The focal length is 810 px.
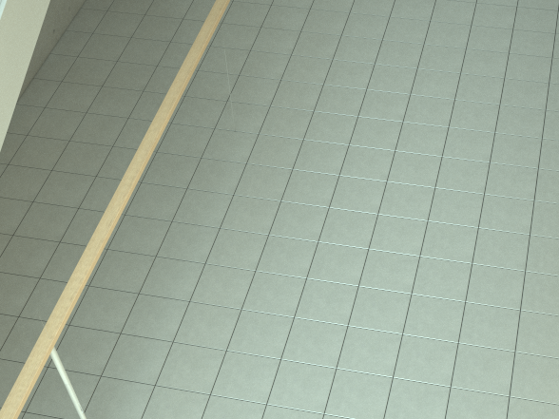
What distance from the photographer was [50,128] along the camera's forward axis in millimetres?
6300

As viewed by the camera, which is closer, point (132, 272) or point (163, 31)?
point (132, 272)

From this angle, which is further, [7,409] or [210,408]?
[210,408]

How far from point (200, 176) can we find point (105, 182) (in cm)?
64

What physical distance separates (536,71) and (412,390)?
3123mm

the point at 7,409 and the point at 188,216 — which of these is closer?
the point at 7,409

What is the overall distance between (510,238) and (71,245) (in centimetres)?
277

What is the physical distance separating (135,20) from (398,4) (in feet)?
6.94

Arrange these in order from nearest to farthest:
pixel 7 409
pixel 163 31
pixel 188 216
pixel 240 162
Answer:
pixel 7 409 < pixel 188 216 < pixel 240 162 < pixel 163 31

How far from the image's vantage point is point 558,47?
6730 millimetres

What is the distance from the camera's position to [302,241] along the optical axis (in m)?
5.29

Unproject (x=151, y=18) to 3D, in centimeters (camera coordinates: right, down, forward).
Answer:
(-101, -144, 732)

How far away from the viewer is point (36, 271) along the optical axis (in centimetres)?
522

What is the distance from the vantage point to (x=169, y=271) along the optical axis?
16.9 feet

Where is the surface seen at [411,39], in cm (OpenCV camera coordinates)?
(102, -124, 691)

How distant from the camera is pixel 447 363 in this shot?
4.48 metres

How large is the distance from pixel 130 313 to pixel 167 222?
0.79 m

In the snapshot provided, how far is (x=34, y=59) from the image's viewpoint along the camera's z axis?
6798 millimetres

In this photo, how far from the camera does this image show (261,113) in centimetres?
631

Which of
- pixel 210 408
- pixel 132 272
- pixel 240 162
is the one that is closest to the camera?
pixel 210 408

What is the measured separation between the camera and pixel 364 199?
18.2ft

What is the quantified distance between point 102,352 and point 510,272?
98.0 inches

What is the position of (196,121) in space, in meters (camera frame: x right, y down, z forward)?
(-0.59, -0.59, 6.28)
